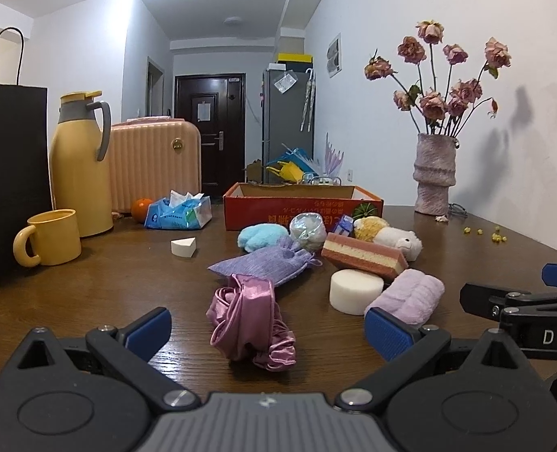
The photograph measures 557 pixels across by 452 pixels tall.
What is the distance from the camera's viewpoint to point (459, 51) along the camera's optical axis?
545 mm

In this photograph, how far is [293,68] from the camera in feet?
10.046

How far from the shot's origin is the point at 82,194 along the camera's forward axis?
0.516m

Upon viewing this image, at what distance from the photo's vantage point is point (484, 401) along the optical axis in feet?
0.157

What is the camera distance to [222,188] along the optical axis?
4974mm

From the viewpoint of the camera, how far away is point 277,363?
0.202m

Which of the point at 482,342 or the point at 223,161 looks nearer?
the point at 482,342

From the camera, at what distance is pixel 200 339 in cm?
26.0

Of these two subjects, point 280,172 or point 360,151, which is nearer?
point 360,151

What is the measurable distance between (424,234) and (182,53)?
4.972 m

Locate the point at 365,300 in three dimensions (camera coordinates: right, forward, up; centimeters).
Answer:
(9.1, 30.1, -7.7)

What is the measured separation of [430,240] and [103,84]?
9.954 ft

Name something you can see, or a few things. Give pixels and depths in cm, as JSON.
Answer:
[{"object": "table", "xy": [67, 289], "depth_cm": 32.9}, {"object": "pink satin scrunchie", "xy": [248, 320], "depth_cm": 20.3}]

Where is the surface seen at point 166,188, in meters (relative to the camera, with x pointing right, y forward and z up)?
(-0.275, 0.711, 0.094)

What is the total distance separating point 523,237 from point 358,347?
702 millimetres

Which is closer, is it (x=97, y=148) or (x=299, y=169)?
(x=97, y=148)

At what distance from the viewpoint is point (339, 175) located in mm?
2380

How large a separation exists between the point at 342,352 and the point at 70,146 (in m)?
0.588
